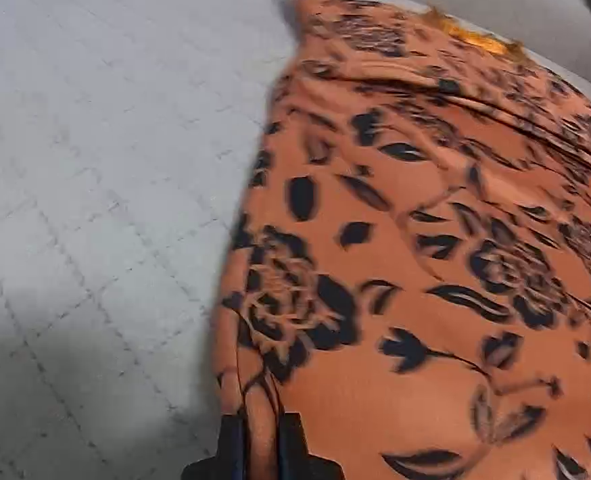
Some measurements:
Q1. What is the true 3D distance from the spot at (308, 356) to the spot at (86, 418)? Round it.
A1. Roughly 9 cm.

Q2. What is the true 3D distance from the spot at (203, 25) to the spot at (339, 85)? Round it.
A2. Roughly 17 cm.

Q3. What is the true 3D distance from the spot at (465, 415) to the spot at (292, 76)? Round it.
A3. Roughly 21 cm.

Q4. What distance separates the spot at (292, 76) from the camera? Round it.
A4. Roughly 25 cm.

